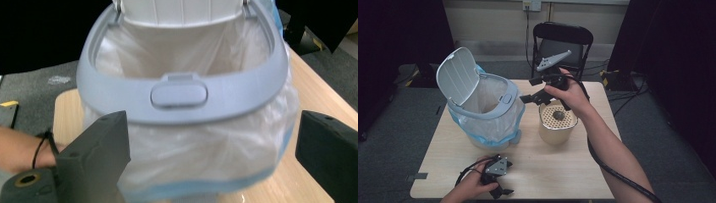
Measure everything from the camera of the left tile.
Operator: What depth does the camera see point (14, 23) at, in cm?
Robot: 123.2 cm.
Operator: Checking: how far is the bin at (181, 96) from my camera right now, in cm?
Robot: 16.1 cm.
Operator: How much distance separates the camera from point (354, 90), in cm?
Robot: 126.9 cm.
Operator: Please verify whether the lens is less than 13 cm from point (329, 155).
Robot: Yes.
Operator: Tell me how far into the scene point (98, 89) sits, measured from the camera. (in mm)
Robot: 175 mm.
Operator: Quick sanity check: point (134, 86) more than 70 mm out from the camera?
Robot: Yes.
